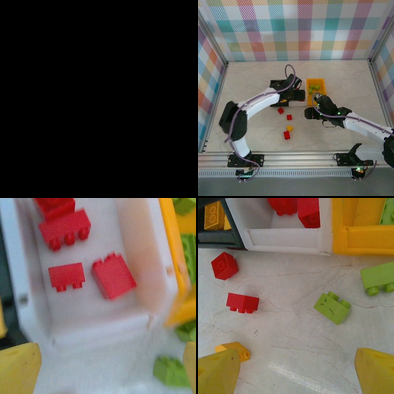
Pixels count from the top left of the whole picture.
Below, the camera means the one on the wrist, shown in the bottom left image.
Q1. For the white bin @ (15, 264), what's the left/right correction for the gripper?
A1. left 0.06 meters

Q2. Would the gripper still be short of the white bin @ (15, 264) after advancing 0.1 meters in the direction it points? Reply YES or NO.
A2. NO

